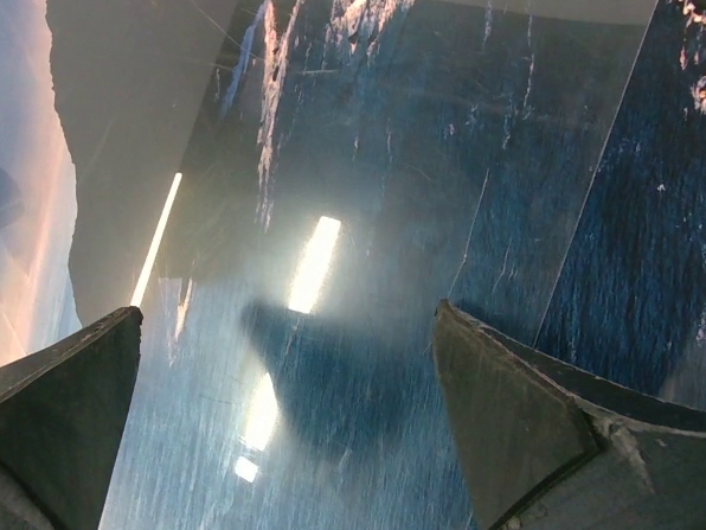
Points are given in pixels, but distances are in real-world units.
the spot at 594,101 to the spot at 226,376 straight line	14.3 cm
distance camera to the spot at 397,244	16.3 cm
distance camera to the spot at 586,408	8.0 cm
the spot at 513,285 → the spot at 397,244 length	3.6 cm
